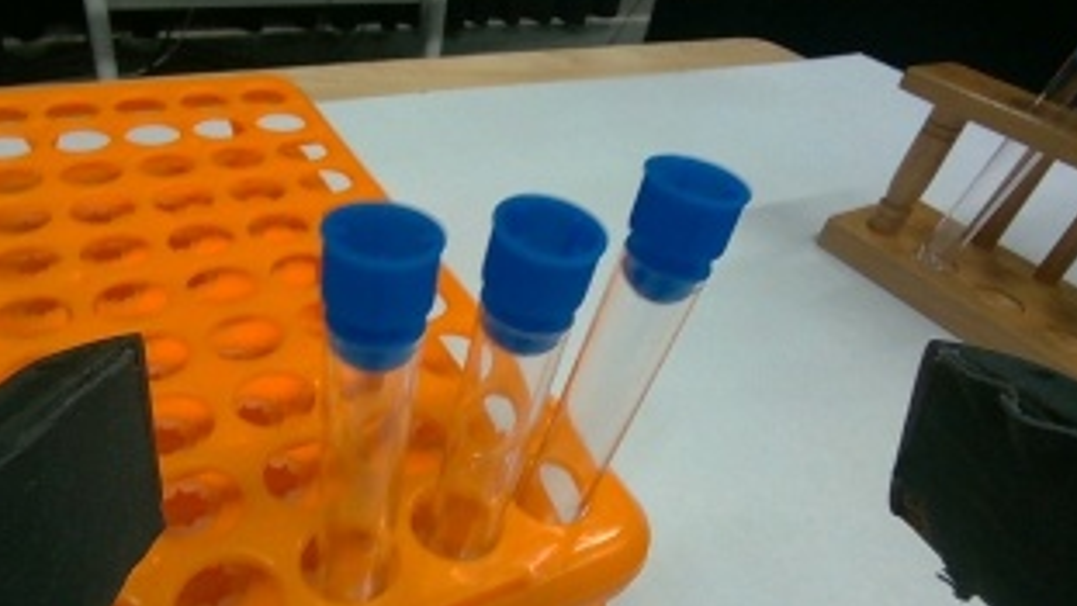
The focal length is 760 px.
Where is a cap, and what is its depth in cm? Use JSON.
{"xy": [379, 237], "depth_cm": 9.9}
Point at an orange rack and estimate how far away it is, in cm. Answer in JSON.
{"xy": [140, 195], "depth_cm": 22.5}
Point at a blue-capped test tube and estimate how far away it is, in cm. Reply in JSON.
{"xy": [690, 195], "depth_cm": 11.0}
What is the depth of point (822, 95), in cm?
52.0
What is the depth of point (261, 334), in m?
0.188
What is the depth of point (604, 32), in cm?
253.6
